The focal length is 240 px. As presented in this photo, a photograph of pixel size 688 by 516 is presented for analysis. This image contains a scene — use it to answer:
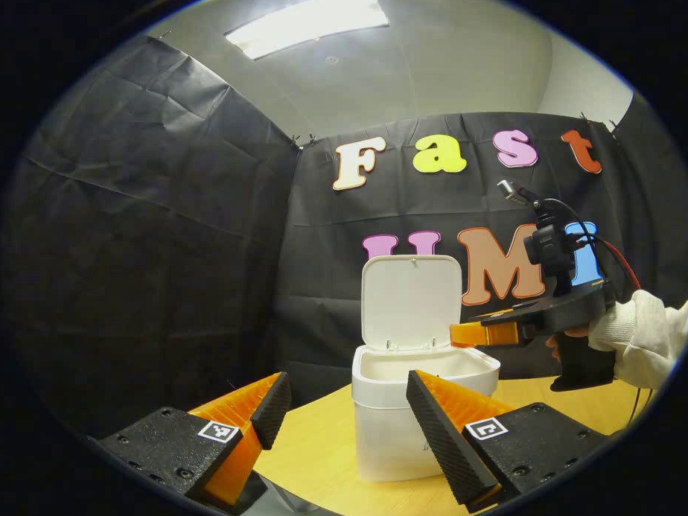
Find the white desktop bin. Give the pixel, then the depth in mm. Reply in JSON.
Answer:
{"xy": [395, 430], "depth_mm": 215}

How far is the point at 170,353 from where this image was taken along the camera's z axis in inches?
18.20

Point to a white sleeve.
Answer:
(648, 338)

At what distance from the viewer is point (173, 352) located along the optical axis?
47.5cm

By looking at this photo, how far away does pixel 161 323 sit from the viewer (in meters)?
0.458

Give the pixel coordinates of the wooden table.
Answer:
[320,456]

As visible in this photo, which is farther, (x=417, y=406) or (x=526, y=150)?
(x=526, y=150)

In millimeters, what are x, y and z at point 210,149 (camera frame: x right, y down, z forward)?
(-434, -400, 597)

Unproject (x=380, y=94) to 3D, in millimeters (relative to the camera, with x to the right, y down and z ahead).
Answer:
(343, -1791, 1738)

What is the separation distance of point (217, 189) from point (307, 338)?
2.568ft

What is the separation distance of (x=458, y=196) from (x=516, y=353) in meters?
0.703

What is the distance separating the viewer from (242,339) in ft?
2.512

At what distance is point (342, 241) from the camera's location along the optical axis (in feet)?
3.177

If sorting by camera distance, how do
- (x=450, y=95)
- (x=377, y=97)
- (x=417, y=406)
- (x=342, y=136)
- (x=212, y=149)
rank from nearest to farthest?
(x=417, y=406) < (x=212, y=149) < (x=342, y=136) < (x=450, y=95) < (x=377, y=97)

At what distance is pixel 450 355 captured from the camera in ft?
1.238

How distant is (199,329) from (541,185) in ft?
4.287

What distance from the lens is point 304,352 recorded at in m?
0.990

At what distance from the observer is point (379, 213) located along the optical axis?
91.6 cm

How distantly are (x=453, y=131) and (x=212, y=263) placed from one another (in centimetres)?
113.7

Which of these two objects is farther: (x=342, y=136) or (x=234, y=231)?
(x=342, y=136)
